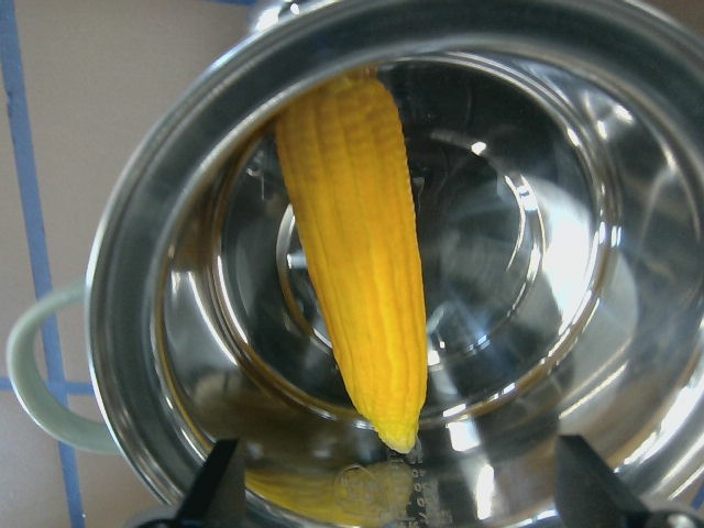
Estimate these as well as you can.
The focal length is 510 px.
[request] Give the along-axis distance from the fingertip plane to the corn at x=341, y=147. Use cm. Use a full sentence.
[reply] In the gripper's forward direction, the gap from the tips to the corn at x=341, y=147 measures 3.3 cm.
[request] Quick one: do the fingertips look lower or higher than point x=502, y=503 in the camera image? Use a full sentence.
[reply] In the camera image, the fingertips appear higher than point x=502, y=503.
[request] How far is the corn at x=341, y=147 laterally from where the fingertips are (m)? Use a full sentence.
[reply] I need to move sideways to line up with the corn at x=341, y=147, and the move is 0.017 m left.
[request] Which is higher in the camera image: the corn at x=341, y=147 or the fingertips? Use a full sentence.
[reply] In the camera image, the corn at x=341, y=147 appears higher than the fingertips.
